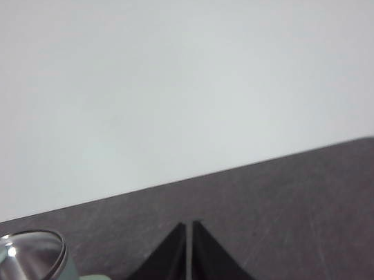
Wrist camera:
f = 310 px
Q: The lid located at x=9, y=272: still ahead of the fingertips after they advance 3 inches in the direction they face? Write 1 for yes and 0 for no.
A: 1
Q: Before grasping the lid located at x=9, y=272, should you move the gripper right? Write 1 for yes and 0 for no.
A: 0
